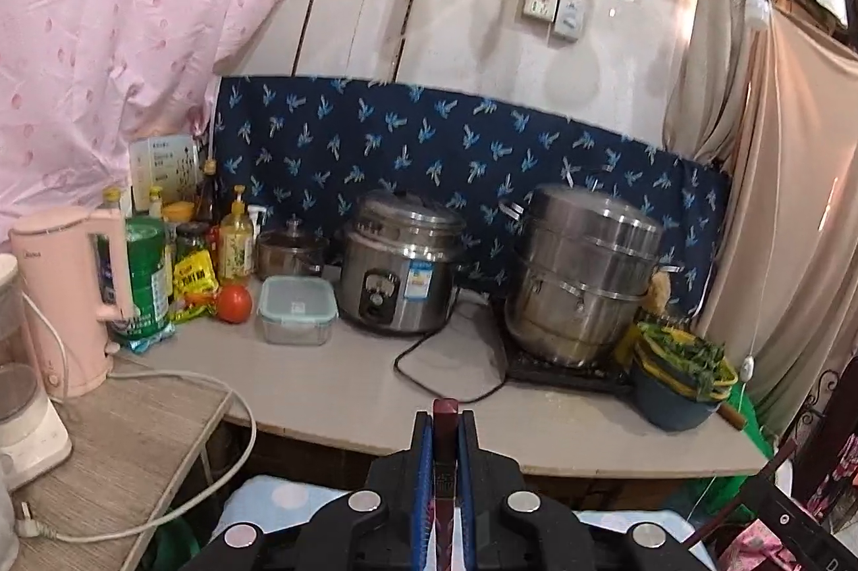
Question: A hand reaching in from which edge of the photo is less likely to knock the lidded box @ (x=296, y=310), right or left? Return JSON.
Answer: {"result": "right"}

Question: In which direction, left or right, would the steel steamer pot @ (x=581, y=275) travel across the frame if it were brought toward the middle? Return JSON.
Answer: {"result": "left"}

